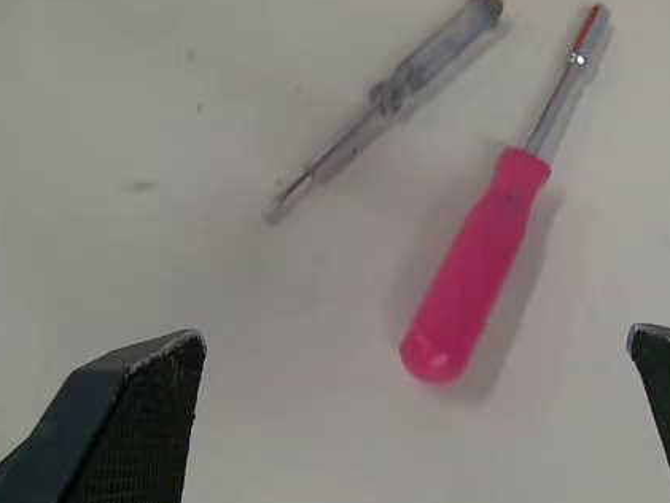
Figure out whether pixel <229, 237> or pixel <454, 330> is nearer the camera.
a. pixel <454, 330>
b. pixel <229, 237>
a.
Guess how far pixel <315, 88> is from the lens.
a. 46.9 cm
b. 23.5 cm
b.
Depth estimate for pixel <314, 142>, please.
a. 47.3 cm
b. 22.6 cm
b.
need distance pixel <335, 214> to pixel <315, 88>
a. 5.2 cm
b. 8.5 cm
a.
Checking: how far is pixel <335, 214> from my camera right now?
a. 103.5 cm
b. 47.2 cm
c. 21.5 cm
d. 226.9 cm
c.
How far away does pixel <656, 300> sit from the point where this was shot?
a. 43.1 cm
b. 20.5 cm
b.
Depth to pixel <317, 139>, please.
a. 11.3 cm
b. 22.7 cm
b.
